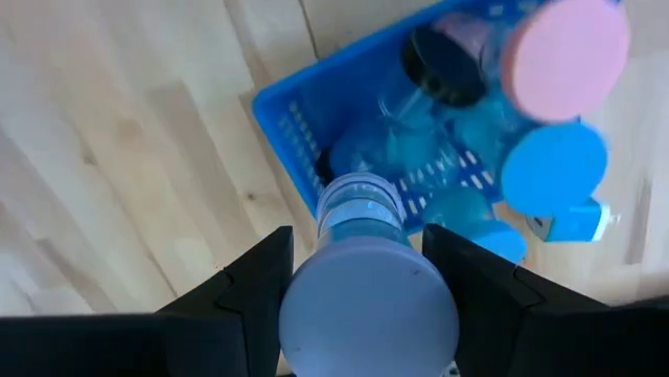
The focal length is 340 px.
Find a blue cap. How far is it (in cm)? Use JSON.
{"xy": [553, 167], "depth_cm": 14.5}
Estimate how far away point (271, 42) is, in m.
0.212
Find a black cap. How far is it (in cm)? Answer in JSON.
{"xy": [444, 68], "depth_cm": 14.7}
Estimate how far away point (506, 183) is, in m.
0.148
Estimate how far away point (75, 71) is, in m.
0.219
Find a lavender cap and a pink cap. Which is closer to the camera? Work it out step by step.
Lavender cap: pixel (368, 304), depth ≈ 7.6 cm
Pink cap: pixel (566, 58), depth ≈ 12.2 cm
Depths: 7.6 < 12.2
Closer: lavender cap
